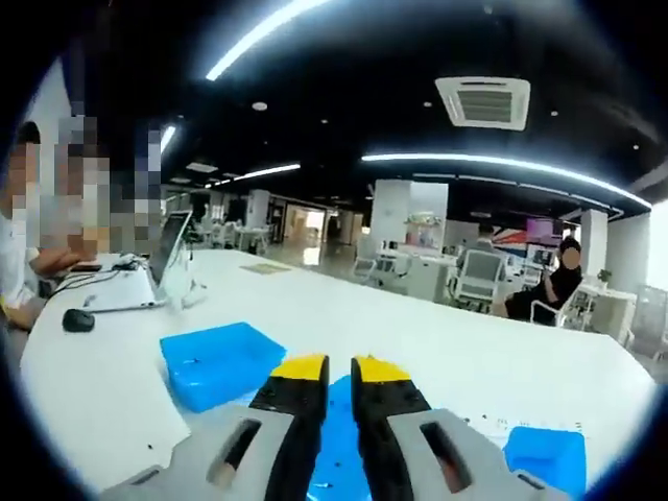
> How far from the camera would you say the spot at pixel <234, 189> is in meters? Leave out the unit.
4.50
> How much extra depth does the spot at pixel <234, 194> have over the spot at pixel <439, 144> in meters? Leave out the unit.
1.67
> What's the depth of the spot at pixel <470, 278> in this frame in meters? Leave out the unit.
2.08
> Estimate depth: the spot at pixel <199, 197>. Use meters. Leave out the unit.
4.38
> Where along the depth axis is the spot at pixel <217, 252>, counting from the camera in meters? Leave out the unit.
1.35
